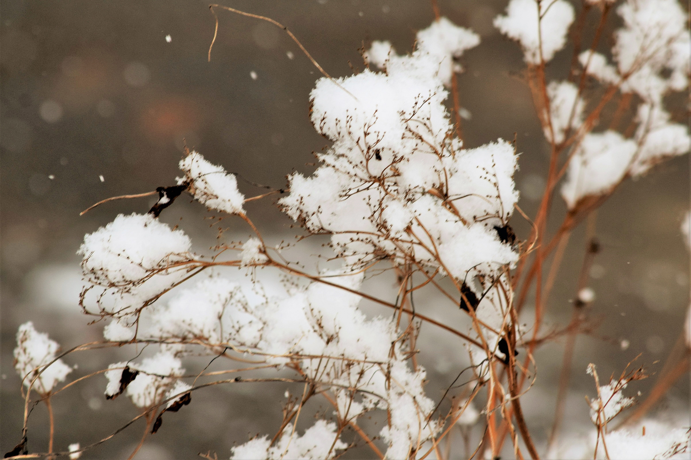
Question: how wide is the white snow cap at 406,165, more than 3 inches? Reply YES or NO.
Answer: YES

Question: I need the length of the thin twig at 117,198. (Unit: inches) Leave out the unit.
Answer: 1.3

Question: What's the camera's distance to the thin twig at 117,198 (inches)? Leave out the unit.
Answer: 8.6

